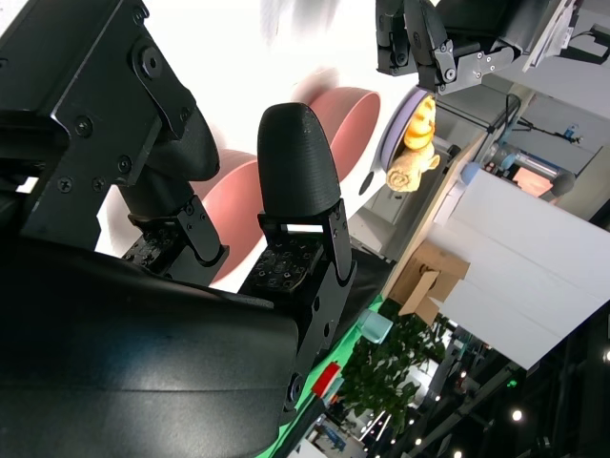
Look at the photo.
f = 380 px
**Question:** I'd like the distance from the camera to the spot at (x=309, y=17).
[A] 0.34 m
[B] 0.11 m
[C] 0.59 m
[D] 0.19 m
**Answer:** A

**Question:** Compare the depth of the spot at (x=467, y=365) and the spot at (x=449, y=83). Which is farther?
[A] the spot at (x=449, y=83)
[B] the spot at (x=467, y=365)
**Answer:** B

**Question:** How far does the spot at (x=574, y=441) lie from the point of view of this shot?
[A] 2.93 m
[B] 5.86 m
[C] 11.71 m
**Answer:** A

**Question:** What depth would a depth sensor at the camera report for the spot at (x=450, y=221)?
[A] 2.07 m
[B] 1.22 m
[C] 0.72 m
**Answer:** A

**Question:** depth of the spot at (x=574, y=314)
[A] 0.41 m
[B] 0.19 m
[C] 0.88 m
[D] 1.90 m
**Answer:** D

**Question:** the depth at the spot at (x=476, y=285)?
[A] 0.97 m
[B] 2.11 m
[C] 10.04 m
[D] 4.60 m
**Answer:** B

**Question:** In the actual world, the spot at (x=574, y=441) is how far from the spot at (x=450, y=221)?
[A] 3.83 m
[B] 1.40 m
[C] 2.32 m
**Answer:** C

